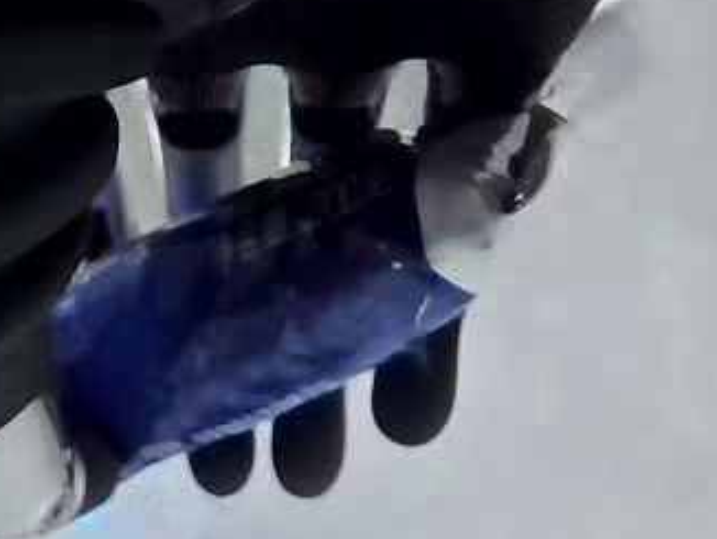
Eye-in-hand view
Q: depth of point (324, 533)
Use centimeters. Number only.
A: 32.3
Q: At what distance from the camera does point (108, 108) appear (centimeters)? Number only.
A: 7.0
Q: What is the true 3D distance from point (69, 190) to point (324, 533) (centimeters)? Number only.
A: 29.4
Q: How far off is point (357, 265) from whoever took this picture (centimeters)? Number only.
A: 10.6
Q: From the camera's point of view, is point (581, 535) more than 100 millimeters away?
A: Yes.
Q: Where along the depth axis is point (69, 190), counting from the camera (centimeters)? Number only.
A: 6.4
